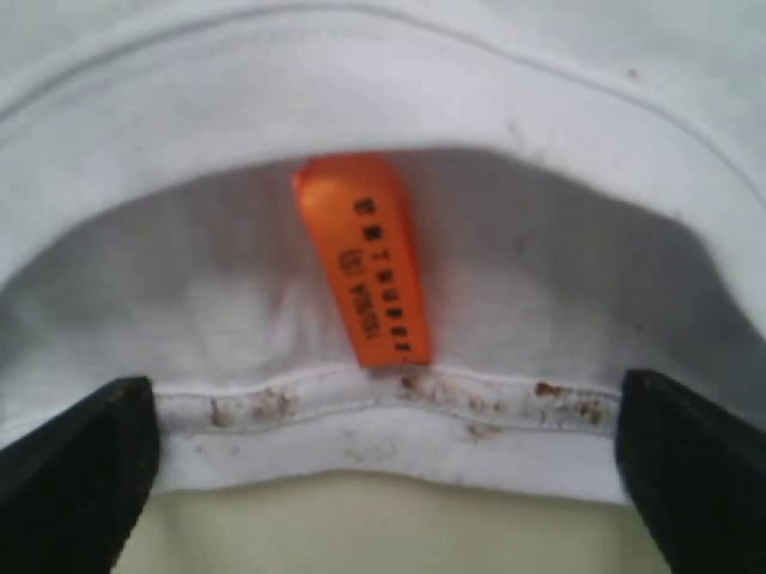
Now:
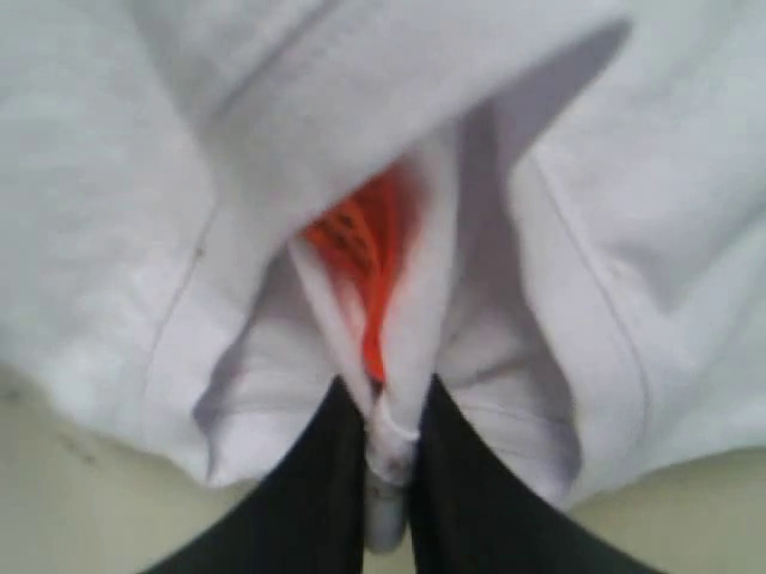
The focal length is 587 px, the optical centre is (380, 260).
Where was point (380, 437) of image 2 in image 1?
moved
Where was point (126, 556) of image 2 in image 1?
out of view
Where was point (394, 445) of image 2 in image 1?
moved
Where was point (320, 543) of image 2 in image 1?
on the gripper
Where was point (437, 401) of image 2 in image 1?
on the gripper
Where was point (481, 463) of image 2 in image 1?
on the gripper
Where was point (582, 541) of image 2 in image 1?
on the gripper
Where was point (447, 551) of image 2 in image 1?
on the gripper
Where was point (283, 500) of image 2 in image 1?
on the gripper
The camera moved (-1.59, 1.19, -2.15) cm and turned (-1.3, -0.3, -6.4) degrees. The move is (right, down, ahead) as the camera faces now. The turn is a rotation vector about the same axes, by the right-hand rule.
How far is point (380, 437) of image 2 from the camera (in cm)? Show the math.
In image 1: it moved, so can't triangulate
Depth ≈ 9.3 cm
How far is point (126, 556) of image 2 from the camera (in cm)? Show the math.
In image 1: out of view, so can't triangulate
Depth ≈ 19.1 cm
